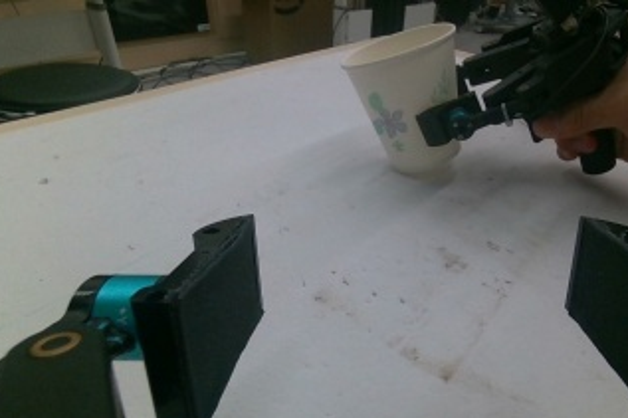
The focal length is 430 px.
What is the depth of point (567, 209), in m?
0.29
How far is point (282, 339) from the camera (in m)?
0.19
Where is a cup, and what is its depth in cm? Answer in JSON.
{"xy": [401, 68], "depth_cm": 26.3}
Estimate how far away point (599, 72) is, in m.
0.25
